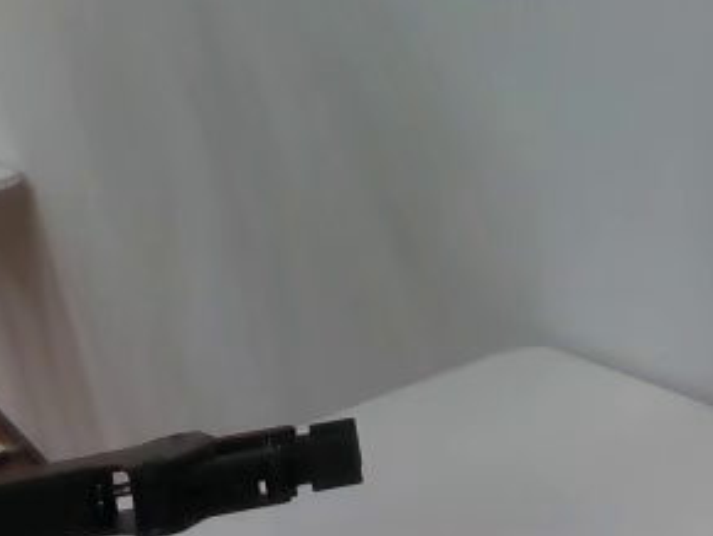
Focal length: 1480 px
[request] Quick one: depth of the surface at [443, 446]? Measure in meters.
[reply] 0.824 meters.
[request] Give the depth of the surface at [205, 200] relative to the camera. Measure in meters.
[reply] 1.445 meters.
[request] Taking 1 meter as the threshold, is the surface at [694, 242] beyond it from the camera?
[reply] No.
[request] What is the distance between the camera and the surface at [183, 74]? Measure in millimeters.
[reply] 1388 millimeters.
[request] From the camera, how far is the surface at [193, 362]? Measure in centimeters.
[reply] 163.9 centimeters.
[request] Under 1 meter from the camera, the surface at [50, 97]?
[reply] No.
